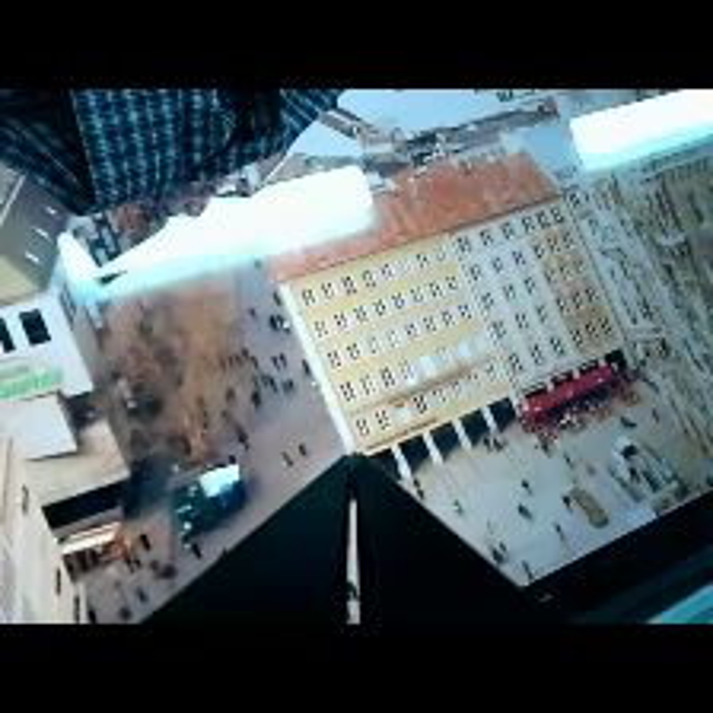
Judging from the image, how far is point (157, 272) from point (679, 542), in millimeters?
The Euclidean distance from point (157, 272) to point (679, 542) measures 397 millimetres.

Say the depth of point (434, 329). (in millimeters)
The camera is separated from point (434, 329) by 510 millimetres.

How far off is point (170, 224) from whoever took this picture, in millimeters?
Point (170, 224) sits 475 millimetres from the camera.

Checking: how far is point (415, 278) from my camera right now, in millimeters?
Point (415, 278) is at a depth of 513 millimetres.

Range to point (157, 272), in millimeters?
Point (157, 272) lies at roughly 466 millimetres from the camera.

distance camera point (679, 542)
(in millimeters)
In camera coordinates, point (679, 542) has a depth of 531 millimetres.

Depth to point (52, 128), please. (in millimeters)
The z-distance from the camera to point (52, 128) is 460 millimetres.

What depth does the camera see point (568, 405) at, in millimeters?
Point (568, 405) sits 527 millimetres from the camera.

